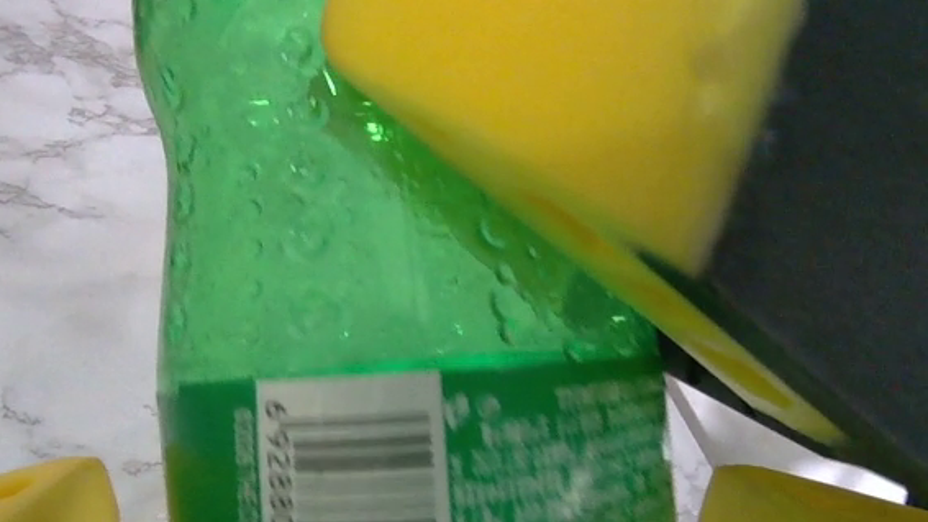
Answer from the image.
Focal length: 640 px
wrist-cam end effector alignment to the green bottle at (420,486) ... 1 millimeter to the right, 30 millimeters up
